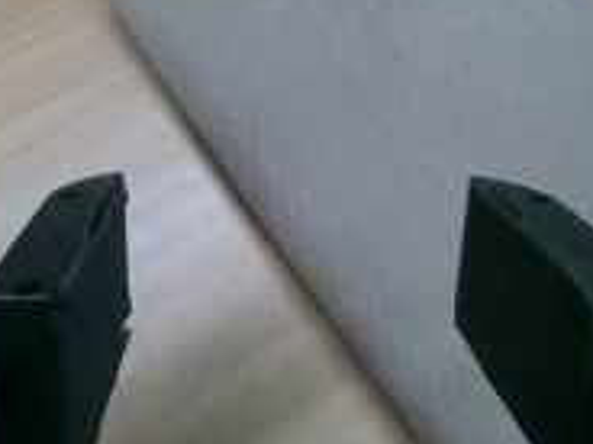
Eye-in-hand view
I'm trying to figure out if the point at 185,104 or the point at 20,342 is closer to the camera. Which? The point at 20,342
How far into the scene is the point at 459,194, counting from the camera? 16.2 centimeters
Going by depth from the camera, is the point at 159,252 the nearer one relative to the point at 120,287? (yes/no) No
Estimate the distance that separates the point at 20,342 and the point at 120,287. 2.4 centimeters
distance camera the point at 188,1 17.0 centimeters
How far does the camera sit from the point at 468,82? 17.8 centimeters
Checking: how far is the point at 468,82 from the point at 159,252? 9.0 centimeters
